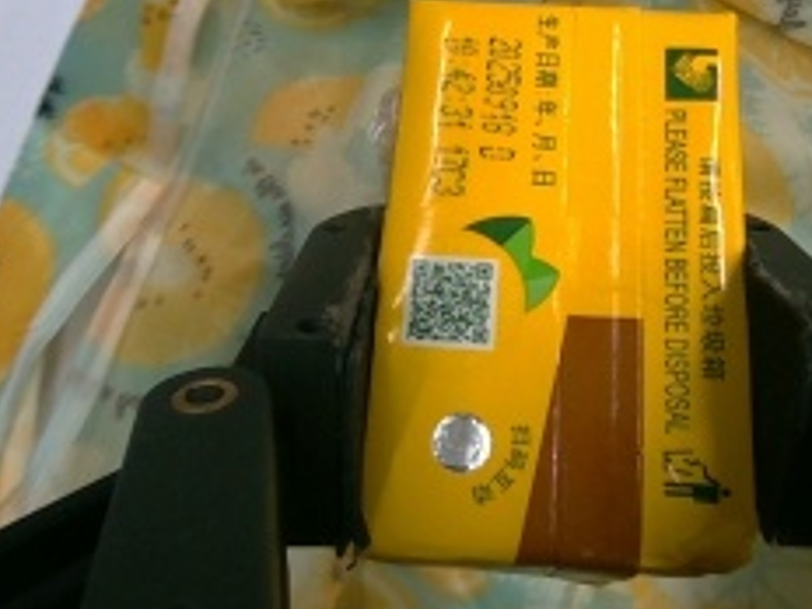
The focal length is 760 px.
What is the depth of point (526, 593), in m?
0.18
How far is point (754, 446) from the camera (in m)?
0.08
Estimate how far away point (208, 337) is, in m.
0.17
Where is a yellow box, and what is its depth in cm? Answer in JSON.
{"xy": [558, 453], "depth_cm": 8.1}
